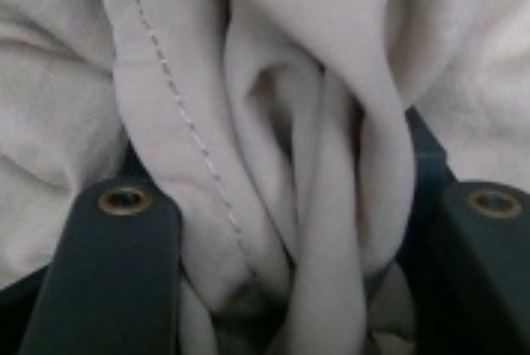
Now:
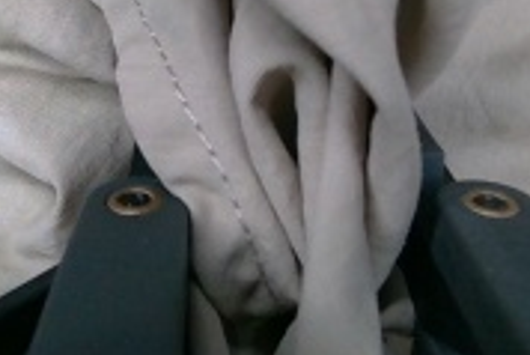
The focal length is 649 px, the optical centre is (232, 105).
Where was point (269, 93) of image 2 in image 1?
moved
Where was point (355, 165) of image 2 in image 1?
moved
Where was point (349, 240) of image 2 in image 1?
moved
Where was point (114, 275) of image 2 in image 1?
on the gripper
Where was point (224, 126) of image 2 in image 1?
moved
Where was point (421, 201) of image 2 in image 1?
on the gripper
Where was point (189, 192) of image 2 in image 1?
moved
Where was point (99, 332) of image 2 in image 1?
on the gripper
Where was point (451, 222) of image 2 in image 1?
on the gripper
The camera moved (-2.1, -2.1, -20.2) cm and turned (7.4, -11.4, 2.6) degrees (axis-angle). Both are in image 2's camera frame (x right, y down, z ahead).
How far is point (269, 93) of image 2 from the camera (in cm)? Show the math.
In image 1: it moved, so can't triangulate
Depth ≈ 8.4 cm
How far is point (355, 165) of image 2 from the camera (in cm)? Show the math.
In image 1: it moved, so can't triangulate
Depth ≈ 7.8 cm
